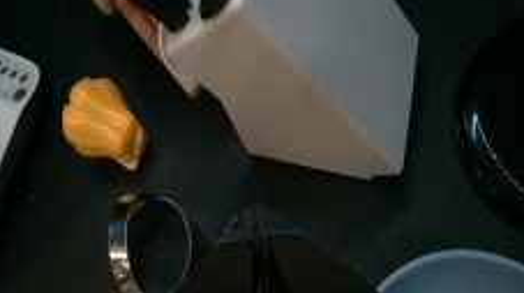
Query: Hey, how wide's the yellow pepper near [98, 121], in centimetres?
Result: 6.2 centimetres.
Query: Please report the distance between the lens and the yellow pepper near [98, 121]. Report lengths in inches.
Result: 10.9 inches.
